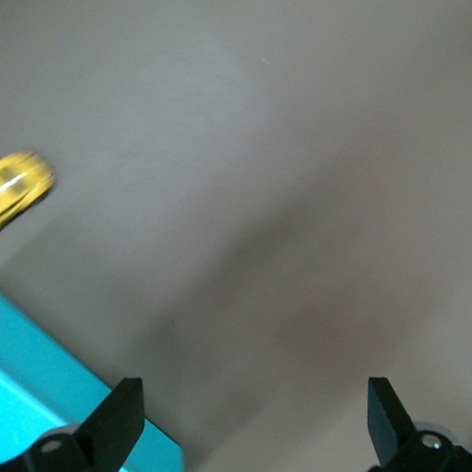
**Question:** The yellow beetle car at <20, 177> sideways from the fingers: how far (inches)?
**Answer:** 9 in to the left

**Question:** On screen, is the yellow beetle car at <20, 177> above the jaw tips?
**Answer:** Yes

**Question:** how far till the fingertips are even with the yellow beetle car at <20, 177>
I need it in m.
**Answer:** Approximately 0.21 m

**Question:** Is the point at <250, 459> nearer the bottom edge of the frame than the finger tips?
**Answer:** Yes

